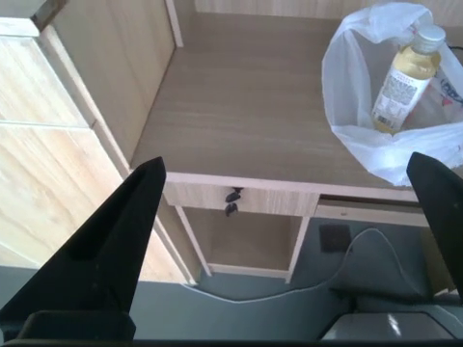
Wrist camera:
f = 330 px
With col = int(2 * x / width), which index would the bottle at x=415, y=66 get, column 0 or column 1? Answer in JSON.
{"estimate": "column 1"}

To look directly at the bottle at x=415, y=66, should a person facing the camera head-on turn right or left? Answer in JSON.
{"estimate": "left"}

